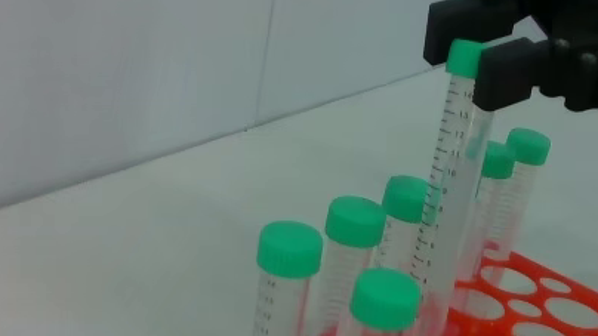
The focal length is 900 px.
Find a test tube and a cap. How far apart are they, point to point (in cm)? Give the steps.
Test tube: pixel (384, 304), depth: about 26.8 cm
Cap: pixel (289, 244), depth: about 28.5 cm
Difference across the image: about 3.5 cm
Depth difference = 28.5 - 26.8 = 1.7 cm
Total distance = sqrt(difference across the image^2 + depth difference^2) = sqrt(3.5^2 + 1.7^2) = 3.9 cm
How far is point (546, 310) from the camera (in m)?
0.436
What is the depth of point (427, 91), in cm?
85.4
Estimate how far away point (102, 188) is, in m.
0.542
